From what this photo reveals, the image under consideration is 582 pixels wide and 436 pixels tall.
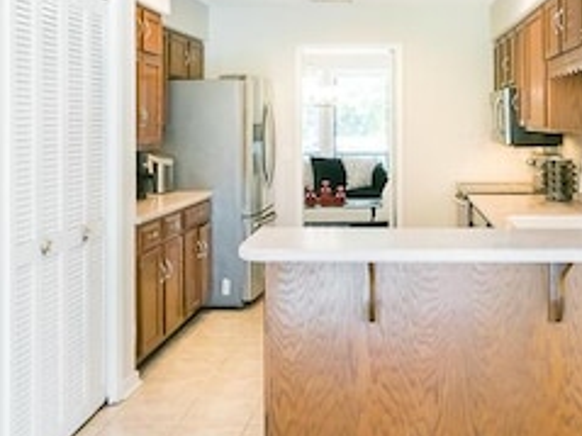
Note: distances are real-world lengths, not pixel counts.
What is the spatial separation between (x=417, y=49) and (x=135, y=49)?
338cm

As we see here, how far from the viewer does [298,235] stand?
3.66m

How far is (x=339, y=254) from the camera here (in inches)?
122

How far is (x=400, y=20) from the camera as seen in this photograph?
828 centimetres

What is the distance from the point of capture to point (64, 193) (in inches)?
172

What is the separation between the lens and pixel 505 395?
332cm

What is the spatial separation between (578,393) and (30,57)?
7.61 feet

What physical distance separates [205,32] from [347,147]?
14.4ft

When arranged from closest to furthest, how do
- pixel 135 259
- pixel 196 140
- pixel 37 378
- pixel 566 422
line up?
pixel 566 422
pixel 37 378
pixel 135 259
pixel 196 140

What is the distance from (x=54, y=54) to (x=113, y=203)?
3.16 ft

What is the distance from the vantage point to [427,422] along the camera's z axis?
3.36m

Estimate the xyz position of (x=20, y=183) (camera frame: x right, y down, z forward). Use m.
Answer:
(-0.97, -0.12, 3.89)

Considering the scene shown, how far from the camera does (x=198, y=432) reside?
4.58 metres

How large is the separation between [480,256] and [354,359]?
2.09ft

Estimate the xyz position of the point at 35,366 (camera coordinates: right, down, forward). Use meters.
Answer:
(-0.98, 0.58, 4.08)

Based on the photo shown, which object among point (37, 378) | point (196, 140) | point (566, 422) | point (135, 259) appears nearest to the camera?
point (566, 422)

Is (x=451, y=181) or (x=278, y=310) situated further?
(x=451, y=181)

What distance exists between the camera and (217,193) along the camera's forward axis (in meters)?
7.50

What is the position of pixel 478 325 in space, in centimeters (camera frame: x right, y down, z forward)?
(62, 36, 334)

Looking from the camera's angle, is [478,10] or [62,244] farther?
[478,10]

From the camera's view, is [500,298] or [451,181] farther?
[451,181]

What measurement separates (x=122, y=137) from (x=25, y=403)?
1.57 metres

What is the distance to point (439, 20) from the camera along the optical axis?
27.2 feet
